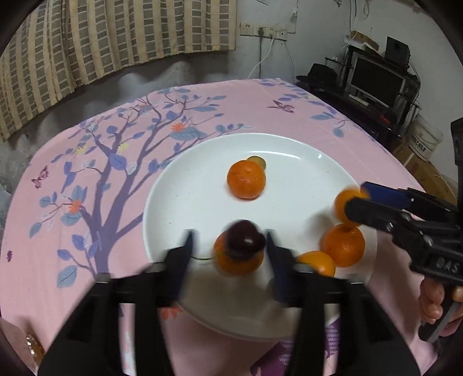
**Question:** would the dark cherry be more than 0.06 metres across
**Answer:** No.

**Question:** Distance from camera: which is greater, the tangerine located at 344,242 or the white plate? Answer in a sentence.
**Answer:** It would be the white plate.

